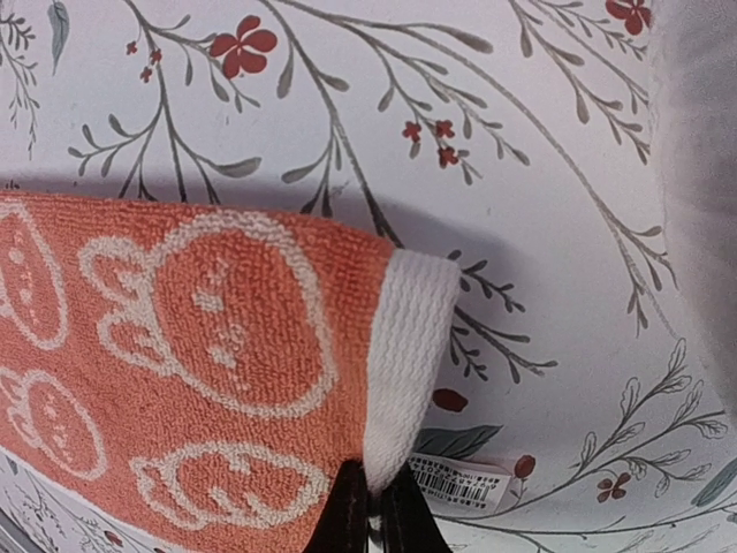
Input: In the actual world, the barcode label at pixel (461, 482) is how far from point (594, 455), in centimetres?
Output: 4 centimetres
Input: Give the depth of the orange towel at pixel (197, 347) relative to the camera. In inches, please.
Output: 3 inches
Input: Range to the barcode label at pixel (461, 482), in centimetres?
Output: 9 centimetres
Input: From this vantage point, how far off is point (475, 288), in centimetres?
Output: 8 centimetres
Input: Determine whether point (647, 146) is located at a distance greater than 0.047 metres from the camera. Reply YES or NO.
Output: YES
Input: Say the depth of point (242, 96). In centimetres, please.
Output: 8 centimetres
